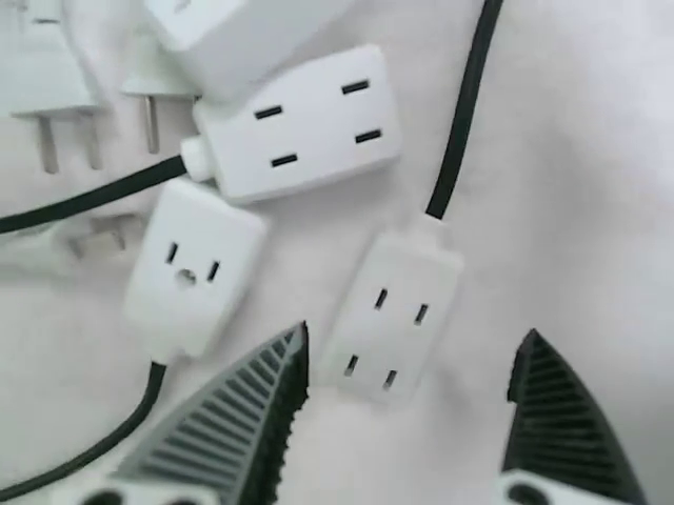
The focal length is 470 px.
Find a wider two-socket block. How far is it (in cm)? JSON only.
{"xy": [296, 120], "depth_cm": 12.7}
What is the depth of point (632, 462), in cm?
17.9
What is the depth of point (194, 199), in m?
0.135
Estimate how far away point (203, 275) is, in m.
0.141
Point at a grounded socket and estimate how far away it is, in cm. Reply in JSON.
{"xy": [191, 264], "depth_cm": 14.0}
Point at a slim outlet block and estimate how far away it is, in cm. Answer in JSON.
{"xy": [389, 329], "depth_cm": 15.5}
